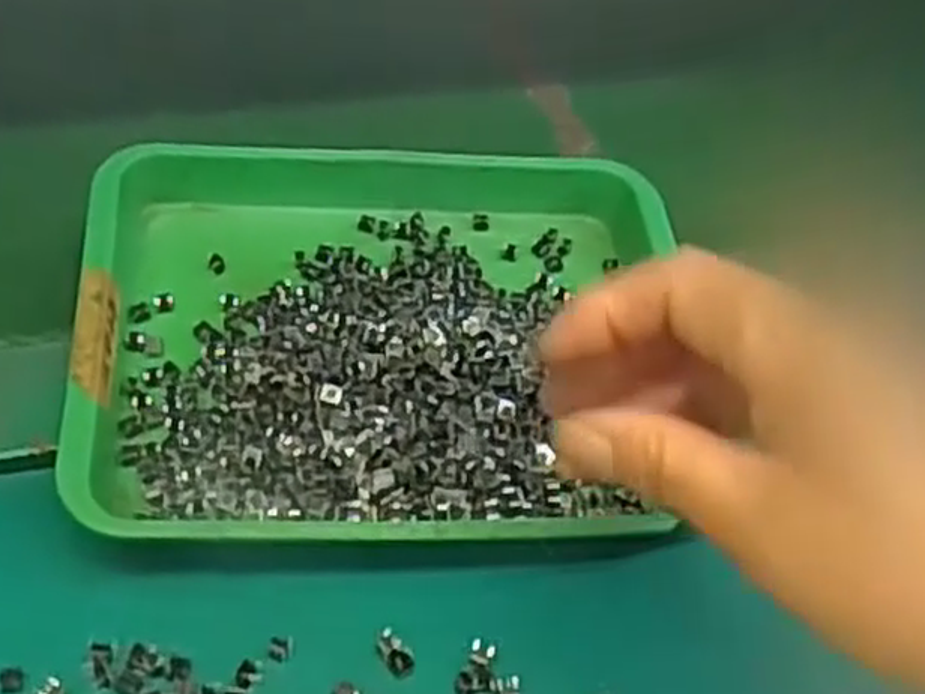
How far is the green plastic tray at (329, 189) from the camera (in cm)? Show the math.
Opposite edges: (87, 236), (674, 248)
Actual size ≈ 20.7 cm
Size in pixels = sqrt((674 - 87)^2 + (248 - 236)^2) = 587 px
Focal length ≈ 1100 px
Depth = focal length * actual size / size in pixels = 1100 * 20.7 / 587 = 38.8 cm
